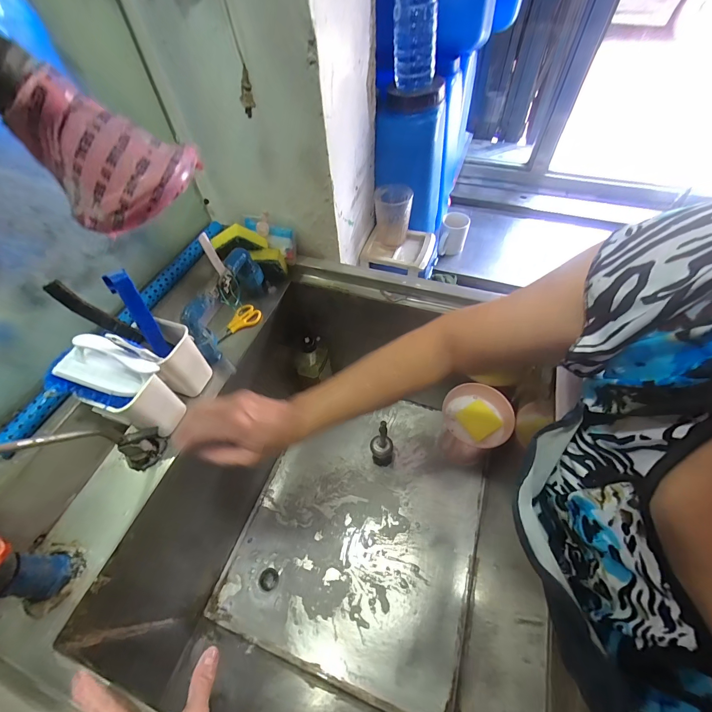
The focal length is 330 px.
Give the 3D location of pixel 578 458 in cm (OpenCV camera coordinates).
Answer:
(18.7, 8.7, 27.6)

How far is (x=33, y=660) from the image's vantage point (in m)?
0.362

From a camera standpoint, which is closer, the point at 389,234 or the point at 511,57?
the point at 389,234

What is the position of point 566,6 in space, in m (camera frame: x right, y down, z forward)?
(0.860, -1.433, 1.343)

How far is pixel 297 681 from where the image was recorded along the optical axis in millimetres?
628

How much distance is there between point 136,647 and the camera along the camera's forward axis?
1.515 feet

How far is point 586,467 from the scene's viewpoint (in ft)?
0.884

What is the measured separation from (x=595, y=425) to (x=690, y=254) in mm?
133

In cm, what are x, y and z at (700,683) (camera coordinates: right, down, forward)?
(17.4, 16.5, 16.5)

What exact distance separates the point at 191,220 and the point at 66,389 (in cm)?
37.4

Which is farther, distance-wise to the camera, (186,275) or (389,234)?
(389,234)

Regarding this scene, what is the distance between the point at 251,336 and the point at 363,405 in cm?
33.8

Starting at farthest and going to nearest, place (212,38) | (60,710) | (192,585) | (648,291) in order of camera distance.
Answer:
(192,585) > (212,38) > (60,710) > (648,291)

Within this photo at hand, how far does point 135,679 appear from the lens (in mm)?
379

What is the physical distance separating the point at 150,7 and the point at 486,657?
1.200 m

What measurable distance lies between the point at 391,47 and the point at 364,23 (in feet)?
0.480

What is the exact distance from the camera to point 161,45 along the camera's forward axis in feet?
1.545

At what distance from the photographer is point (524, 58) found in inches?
58.36

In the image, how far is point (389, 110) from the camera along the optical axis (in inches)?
27.69

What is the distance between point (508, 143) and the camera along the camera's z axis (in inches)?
67.66

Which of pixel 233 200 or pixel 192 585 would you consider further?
pixel 192 585

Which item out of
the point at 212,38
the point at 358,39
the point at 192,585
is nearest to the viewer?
the point at 212,38

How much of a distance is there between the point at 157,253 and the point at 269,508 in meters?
0.621
